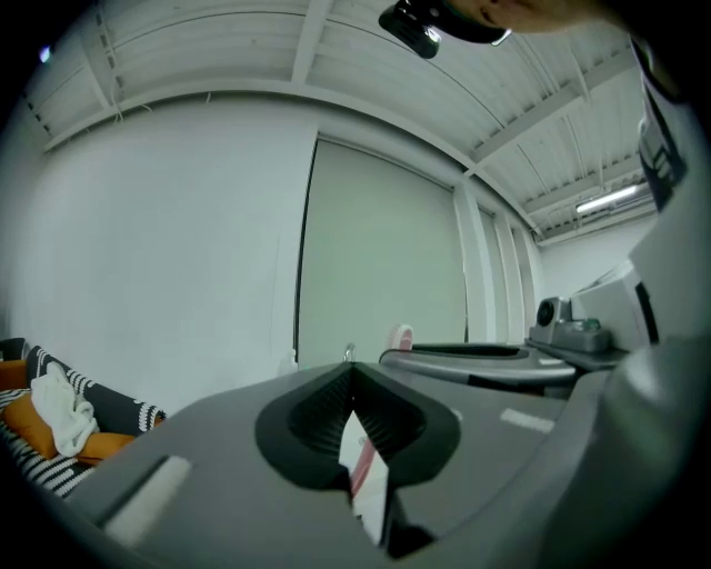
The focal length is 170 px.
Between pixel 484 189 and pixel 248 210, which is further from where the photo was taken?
pixel 484 189

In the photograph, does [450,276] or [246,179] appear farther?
[450,276]

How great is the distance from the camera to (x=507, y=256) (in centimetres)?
174.5

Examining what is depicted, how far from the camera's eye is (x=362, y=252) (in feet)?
3.508

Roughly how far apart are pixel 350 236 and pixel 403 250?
41.9cm

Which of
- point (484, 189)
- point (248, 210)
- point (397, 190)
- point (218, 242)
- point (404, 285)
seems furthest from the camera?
point (484, 189)

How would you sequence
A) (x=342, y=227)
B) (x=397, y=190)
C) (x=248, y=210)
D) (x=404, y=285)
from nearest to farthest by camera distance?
(x=248, y=210), (x=342, y=227), (x=404, y=285), (x=397, y=190)

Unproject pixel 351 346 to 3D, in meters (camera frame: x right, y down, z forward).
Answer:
(-0.016, 0.255, 0.653)

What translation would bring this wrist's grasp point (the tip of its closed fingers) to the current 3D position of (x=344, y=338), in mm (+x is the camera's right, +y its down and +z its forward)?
(-70, 267, 833)

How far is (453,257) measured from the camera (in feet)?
4.661

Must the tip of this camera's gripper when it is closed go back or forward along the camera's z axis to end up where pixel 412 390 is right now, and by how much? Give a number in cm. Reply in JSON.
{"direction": "back", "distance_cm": 4.3}

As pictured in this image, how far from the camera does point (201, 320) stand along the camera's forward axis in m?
0.555

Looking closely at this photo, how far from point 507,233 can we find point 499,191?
1.861 feet

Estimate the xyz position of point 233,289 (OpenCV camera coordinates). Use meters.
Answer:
(-0.522, 0.027, 0.627)

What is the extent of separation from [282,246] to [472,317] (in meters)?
1.610

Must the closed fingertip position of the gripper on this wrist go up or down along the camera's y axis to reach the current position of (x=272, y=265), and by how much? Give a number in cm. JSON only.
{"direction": "up", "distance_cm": 13.5}

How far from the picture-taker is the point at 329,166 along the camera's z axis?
3.550ft

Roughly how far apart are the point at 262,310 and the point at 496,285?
2.270 meters

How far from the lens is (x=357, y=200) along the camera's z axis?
3.666 feet

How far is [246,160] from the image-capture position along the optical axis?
72.5 centimetres

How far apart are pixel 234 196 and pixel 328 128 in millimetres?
964

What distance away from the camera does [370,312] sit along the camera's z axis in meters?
1.027

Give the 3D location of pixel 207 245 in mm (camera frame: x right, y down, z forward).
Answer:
(-676, -175, 607)

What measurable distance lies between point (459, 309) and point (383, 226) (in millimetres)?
992

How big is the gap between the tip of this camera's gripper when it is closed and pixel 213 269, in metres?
0.810

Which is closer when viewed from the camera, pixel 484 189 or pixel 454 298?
pixel 454 298

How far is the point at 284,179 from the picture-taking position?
0.790 metres
